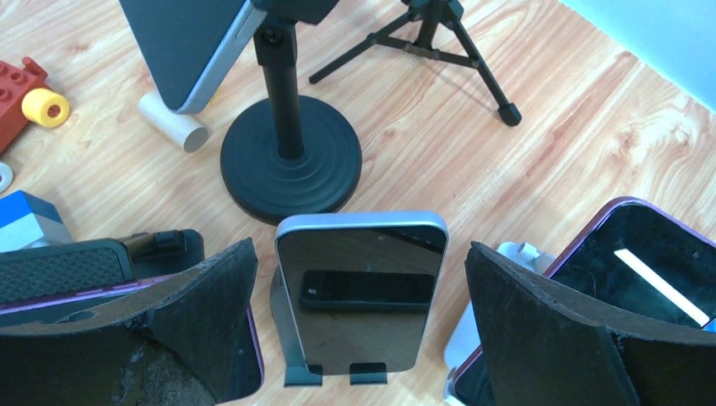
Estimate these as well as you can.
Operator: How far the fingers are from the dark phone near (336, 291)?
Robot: approx 2.8 centimeters
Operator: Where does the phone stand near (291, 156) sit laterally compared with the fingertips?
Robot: 5.4 centimeters left, more or less.
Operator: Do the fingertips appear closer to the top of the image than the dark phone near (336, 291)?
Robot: Yes.
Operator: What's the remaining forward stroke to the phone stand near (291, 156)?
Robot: Approx. 12.2 centimeters.
